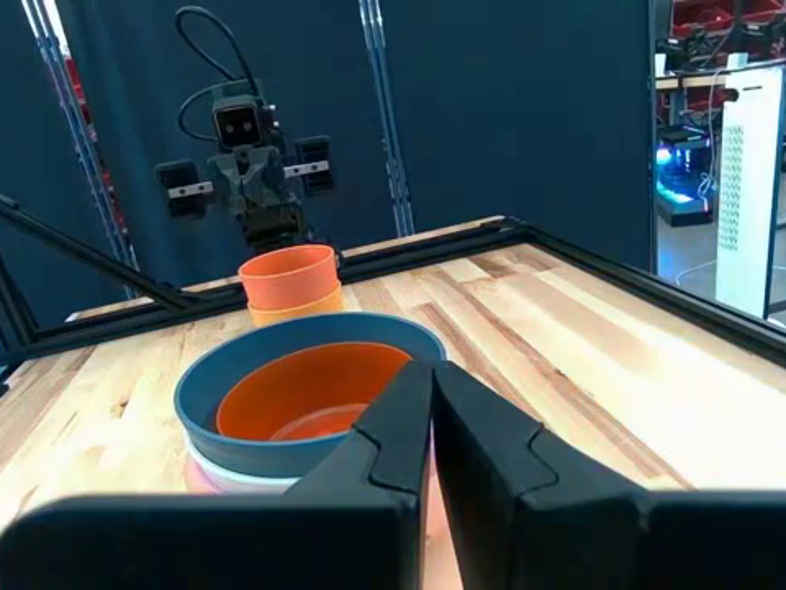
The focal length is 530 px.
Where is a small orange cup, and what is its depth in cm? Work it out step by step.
Position in the image: (289, 277)
Edges: (245, 287), (335, 269)
Apparent size = sqrt((335 - 245)^2 + (287 - 269)^2) = 92 px
True size: about 7.1 cm
Distance = focal length * true size / apparent size = 530 * 7.1 / 92 = 40.9 cm
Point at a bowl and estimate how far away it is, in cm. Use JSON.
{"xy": [251, 458], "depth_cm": 24.2}
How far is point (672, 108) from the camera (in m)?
3.38
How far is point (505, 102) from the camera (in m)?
1.51
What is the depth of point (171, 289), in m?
0.75
